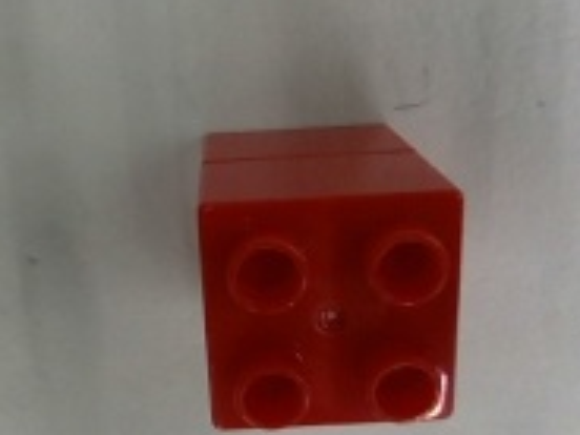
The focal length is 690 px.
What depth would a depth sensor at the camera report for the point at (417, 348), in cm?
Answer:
8.7 cm
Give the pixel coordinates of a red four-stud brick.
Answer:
(326, 285)
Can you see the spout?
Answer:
no
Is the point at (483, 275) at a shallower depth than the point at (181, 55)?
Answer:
no
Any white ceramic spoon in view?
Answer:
no
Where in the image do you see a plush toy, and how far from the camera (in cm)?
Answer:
not in the image
